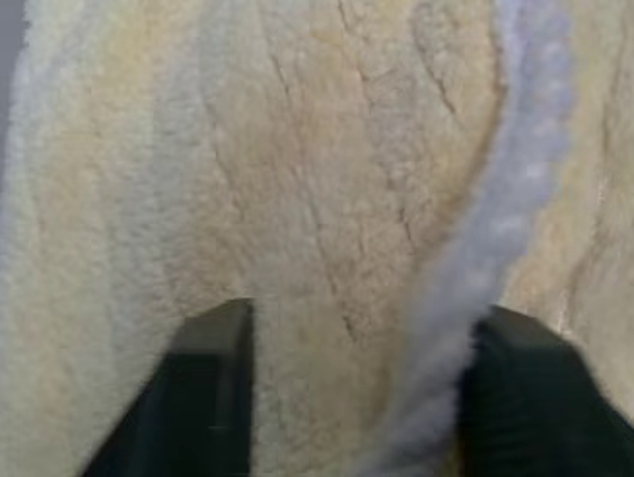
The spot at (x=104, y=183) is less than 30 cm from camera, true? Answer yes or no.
yes
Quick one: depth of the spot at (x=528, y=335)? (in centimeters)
It's 8.2 cm away.
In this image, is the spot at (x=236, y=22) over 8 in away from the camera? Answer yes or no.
no
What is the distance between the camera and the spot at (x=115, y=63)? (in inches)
Roughly 5.4 in from the viewpoint.
